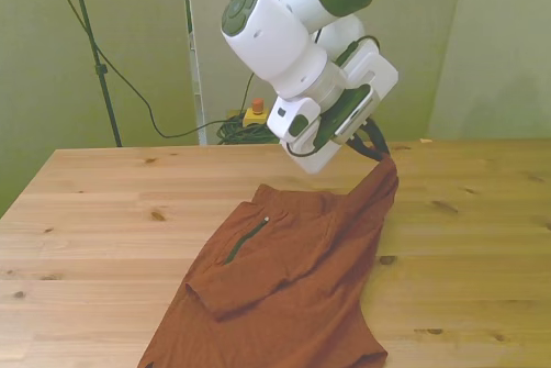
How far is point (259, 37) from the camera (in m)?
0.520
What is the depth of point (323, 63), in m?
0.564
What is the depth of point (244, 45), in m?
0.530
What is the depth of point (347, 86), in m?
0.612
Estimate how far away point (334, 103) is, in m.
0.604
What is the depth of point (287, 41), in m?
0.530
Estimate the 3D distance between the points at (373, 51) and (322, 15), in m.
0.096
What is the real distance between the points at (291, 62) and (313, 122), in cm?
10.0
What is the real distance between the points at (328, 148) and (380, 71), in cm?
13.0
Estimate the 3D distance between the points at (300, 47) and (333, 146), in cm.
16.8
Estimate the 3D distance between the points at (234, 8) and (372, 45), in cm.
21.0
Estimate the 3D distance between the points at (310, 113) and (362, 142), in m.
0.127
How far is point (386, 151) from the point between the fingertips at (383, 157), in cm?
2.0
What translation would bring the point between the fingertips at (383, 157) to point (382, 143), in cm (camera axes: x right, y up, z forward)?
-1.0, 2.1, -2.7
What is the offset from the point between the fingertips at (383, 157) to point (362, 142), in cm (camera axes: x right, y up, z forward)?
-4.5, 2.2, -4.0
